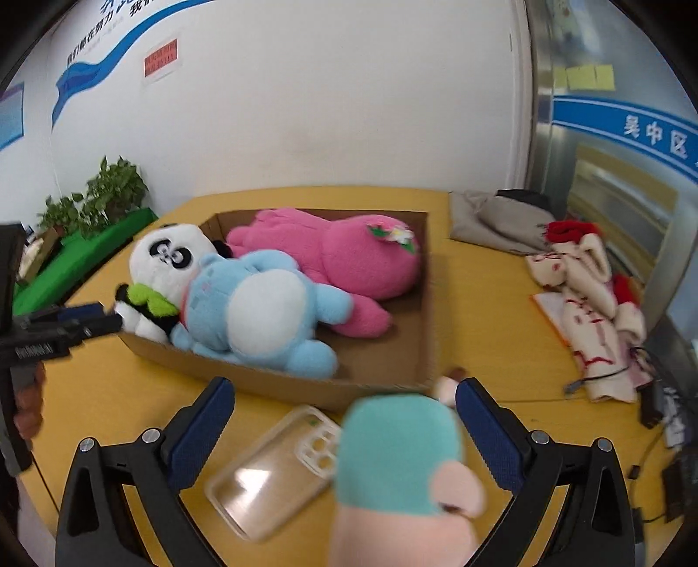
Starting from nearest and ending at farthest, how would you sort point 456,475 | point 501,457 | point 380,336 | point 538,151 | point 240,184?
1. point 501,457
2. point 456,475
3. point 380,336
4. point 538,151
5. point 240,184

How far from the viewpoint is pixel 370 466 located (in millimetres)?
140

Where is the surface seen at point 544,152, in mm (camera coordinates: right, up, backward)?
(678, 501, -614)

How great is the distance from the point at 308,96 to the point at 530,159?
2.579 feet

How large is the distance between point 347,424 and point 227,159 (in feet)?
3.54

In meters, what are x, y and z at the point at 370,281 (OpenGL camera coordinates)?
(0.032, 0.024, -0.342)

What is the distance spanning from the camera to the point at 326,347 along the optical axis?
267 mm

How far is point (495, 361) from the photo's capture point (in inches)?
11.31

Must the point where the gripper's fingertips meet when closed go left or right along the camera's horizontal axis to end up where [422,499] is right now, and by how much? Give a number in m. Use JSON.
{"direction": "right", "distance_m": 0.042}

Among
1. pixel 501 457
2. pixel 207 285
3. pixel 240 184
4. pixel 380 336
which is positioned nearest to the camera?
pixel 501 457

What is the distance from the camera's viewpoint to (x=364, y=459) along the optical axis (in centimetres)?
14.4

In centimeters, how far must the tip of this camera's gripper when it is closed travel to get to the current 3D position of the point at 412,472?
7.4

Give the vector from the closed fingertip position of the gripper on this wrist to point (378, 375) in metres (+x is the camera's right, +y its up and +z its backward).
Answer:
(0.036, -0.047, -0.156)

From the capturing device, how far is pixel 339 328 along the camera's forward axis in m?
0.32

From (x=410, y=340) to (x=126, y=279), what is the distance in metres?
0.63

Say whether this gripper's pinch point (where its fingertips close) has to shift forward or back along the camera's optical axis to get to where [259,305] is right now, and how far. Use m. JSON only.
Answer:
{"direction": "forward", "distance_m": 0.119}

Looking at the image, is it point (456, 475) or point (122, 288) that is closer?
point (456, 475)

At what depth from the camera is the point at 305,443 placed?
226 mm

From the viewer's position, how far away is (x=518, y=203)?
581 mm

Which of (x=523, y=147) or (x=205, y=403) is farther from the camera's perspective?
(x=523, y=147)

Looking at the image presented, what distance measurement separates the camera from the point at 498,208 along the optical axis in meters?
0.54

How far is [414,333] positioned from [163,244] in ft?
1.17

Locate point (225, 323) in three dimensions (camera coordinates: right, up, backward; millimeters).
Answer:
(-118, -23, -247)

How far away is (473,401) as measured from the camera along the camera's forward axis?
0.09 metres

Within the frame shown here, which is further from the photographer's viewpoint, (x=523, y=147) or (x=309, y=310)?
(x=523, y=147)

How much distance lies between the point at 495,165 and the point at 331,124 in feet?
1.91

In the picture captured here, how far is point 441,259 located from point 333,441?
14.77 inches
